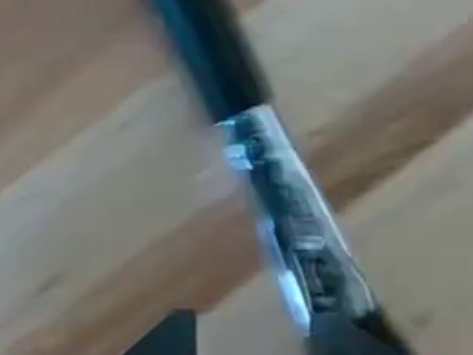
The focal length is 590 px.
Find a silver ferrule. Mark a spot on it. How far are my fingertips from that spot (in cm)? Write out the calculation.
Where the fingertips would meet: at (264, 344), depth ≈ 11.0 cm
Silver ferrule: at (308, 255), depth ≈ 11.6 cm
Ahead = object depth − fingertip depth = 11.6 − 11.0 = 0.6 cm
Right of the fingertips ≈ 0.9 cm
Down from the fingertips ≈ -1.6 cm
Straight-line distance = √(ahead² + right² + down²) = √(0.6² + 0.9² + (-1.6)²) = 1.9 cm
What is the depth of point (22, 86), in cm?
10.5
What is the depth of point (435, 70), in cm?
11.7
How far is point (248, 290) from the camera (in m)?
0.118
